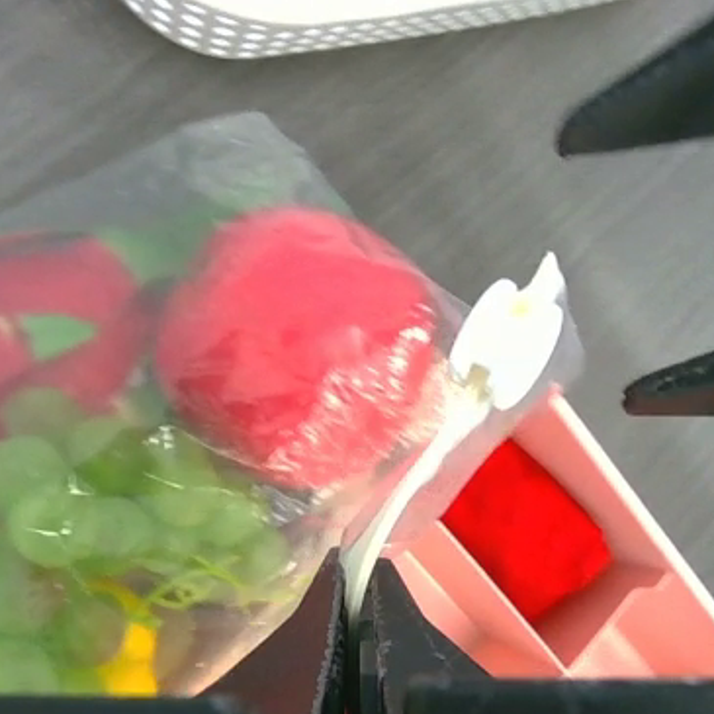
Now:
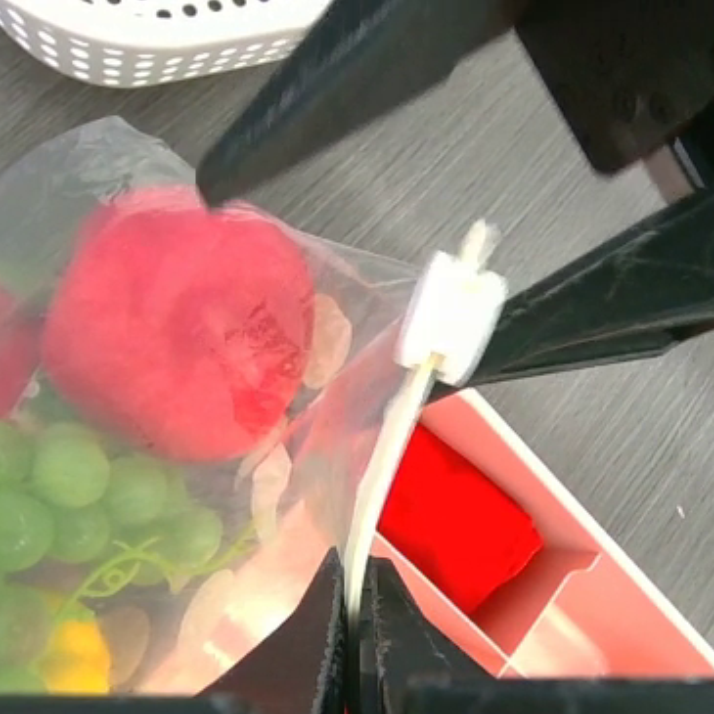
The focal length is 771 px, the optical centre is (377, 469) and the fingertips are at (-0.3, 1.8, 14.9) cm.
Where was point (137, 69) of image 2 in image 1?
[246, 40]
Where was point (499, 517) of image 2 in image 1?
[571, 529]
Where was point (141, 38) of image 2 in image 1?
[255, 11]
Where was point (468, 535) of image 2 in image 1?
[539, 544]
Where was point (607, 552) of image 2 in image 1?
[676, 571]
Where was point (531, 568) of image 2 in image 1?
[597, 581]
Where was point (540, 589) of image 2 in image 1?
[604, 603]
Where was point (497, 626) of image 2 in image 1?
[558, 637]
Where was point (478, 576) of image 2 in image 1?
[544, 585]
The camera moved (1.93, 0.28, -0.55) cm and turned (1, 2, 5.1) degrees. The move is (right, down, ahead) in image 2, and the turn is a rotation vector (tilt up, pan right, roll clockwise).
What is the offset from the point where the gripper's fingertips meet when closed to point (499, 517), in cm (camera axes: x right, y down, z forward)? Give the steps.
In image 1: (571, 529)
Lens distortion: small
Corrected for the turn = (571, 529) rotated by (-1, -2, -5.1) degrees = (548, 526)
Disparity in x = 548 - 499 = 49 px
Pixels from centre = 548 - 377 = 171 px
Depth = (focal length · move right - pixels from centre · move ahead) / disparity = (771 · 1.93 - 171 · (-0.55)) / 49 = (1488.03 - (-94.05)) / 49 = 1582.08 / 49 = 32.3 cm
Right of the camera = (x - centre x) · depth / focal length = (499 - 377) · 32.3 / 771 = 5.1 cm
Down from the camera = (y - centre y) · depth / focal length = (517 - 469) · 32.3 / 771 = 2.0 cm
Offset = (right, down, depth) - fingertips = (5.1, 2.0, 32.3) - (-0.3, 1.8, 14.9) = (5.4, 0.2, 17.4) cm
Between the fingers? no
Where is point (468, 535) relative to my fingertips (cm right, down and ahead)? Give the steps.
In image 1: (539, 544)
Lens distortion: small
Corrected for the turn = (539, 544) rotated by (-1, -2, -5.1) degrees = (518, 544)
Disparity in x = 518 - 468 = 50 px
Pixels from centre = 518 - 377 = 141 px
Depth = (focal length · move right - pixels from centre · move ahead) / disparity = (771 · 1.93 - 141 · (-0.55)) / 50 = (1488.03 - (-77.55)) / 50 = 1565.58 / 50 = 31.3 cm
Right of the camera = (x - centre x) · depth / focal length = (468 - 377) · 31.3 / 771 = 3.7 cm
Down from the camera = (y - centre y) · depth / focal length = (535 - 469) · 31.3 / 771 = 2.7 cm
Offset = (right, down, depth) - fingertips = (3.7, 2.7, 31.3) - (-0.3, 1.8, 14.9) = (4.0, 0.9, 16.4) cm
Between the fingers? no
